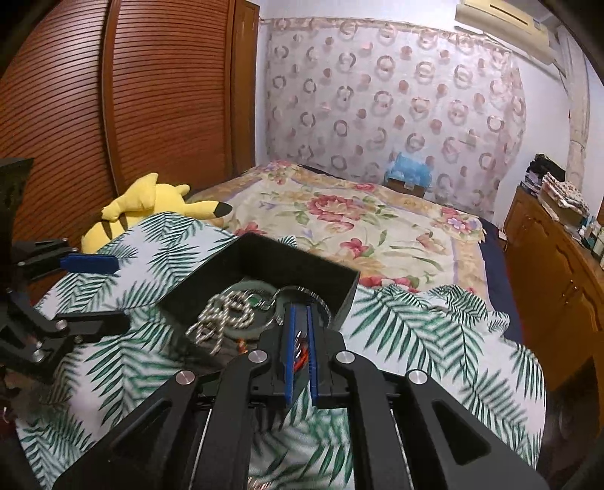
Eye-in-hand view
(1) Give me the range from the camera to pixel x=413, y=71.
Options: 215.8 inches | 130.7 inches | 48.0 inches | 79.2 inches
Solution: 48.0 inches
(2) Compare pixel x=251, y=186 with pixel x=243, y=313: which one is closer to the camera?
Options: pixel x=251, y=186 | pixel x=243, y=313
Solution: pixel x=243, y=313
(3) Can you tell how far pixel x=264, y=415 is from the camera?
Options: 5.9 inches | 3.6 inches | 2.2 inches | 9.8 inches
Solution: 5.9 inches
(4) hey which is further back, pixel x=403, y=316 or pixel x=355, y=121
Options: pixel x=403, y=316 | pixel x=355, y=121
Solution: pixel x=355, y=121
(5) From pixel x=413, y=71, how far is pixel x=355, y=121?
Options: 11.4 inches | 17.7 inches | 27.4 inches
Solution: 27.4 inches
